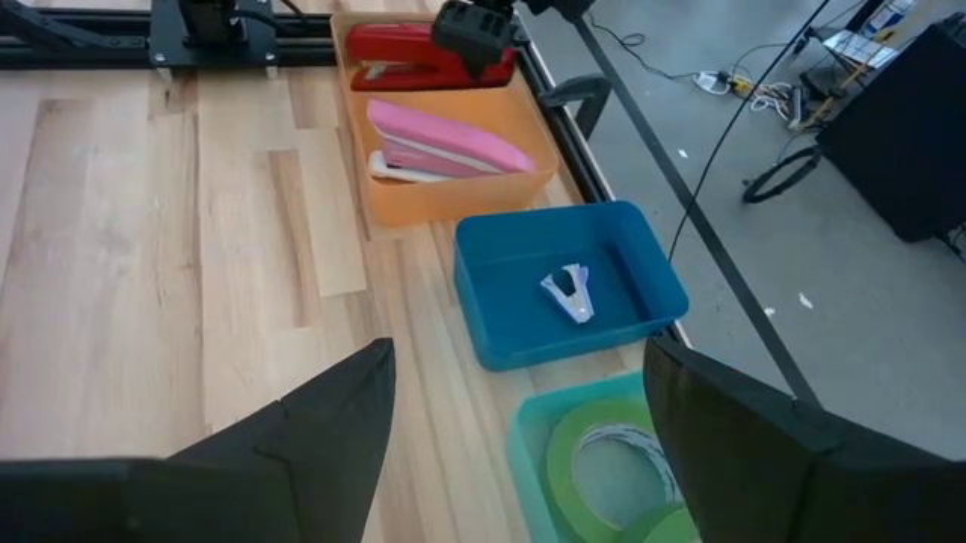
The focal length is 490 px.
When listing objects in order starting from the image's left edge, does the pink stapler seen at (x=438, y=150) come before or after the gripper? before
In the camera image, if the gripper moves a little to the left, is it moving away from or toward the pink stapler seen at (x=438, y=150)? toward
